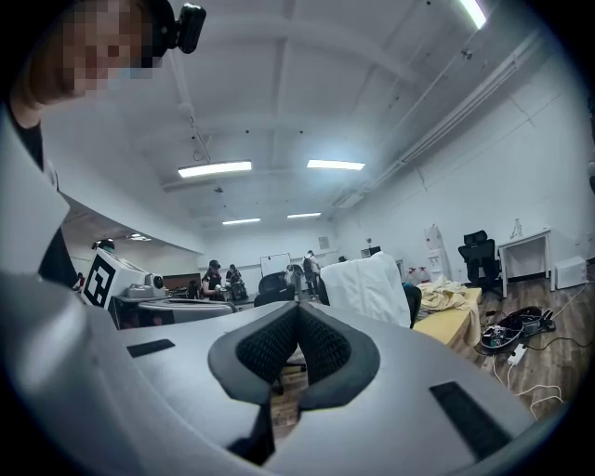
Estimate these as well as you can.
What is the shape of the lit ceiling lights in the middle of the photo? Long and rectangular
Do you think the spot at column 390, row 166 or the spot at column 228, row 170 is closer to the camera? spot at column 228, row 170
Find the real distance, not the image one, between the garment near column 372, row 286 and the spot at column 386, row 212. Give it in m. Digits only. 4.22
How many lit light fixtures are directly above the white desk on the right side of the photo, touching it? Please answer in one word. Zero
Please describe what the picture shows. The picture shows a wide-angle view from a gripper in a large white-walled room with several people in the background, a white cloth draped over a chair, a table with yellowish fabric on it, and a person with a blurred face leaning in at the upper left.
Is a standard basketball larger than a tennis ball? Yes, a standard basketball is considerably larger than a tennis ball.
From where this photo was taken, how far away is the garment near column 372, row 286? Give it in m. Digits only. 0.43
